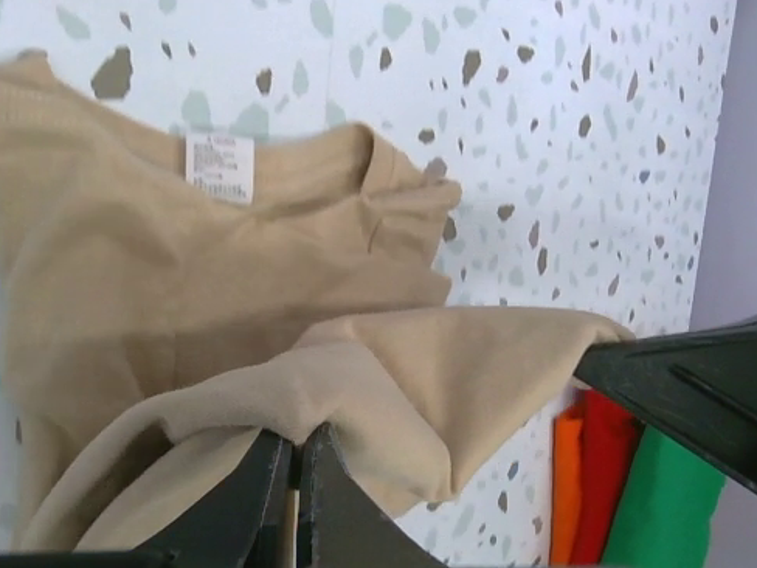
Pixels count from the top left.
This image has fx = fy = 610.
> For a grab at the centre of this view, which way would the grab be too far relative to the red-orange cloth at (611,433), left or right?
left
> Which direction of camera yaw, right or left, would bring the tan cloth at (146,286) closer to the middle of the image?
left
